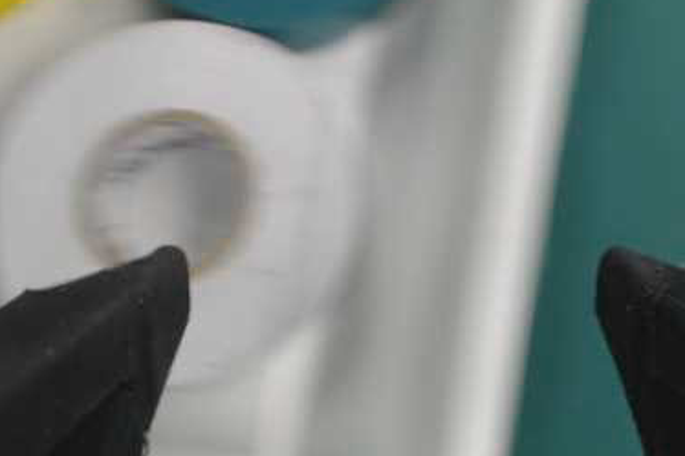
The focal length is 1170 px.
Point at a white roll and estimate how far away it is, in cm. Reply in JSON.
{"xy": [180, 132], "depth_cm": 25.1}
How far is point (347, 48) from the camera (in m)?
0.263
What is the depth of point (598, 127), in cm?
25.7
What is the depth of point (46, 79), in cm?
24.5
